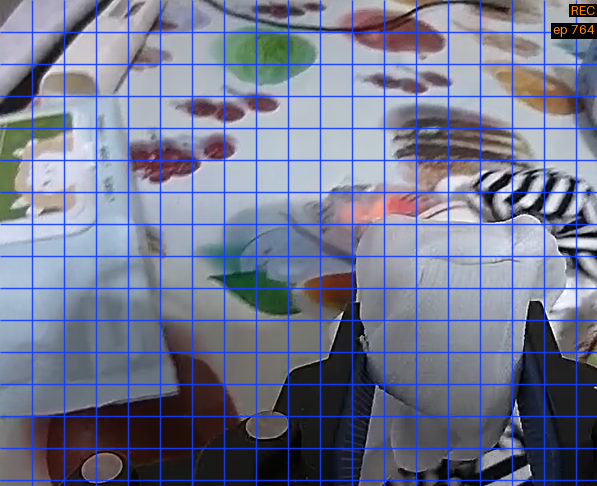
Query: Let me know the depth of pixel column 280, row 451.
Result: 8.1 centimeters.
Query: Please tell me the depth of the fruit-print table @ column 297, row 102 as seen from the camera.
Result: 37.4 centimeters.
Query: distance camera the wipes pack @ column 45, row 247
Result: 19.0 centimeters.
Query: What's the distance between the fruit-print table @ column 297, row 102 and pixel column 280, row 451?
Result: 32.0 centimeters.
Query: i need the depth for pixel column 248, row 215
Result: 29.5 centimeters.
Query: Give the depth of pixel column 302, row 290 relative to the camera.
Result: 26.0 centimeters.
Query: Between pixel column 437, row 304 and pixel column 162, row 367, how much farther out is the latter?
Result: 9.4 centimeters.
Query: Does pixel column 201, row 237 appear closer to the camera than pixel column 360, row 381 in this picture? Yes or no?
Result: No.
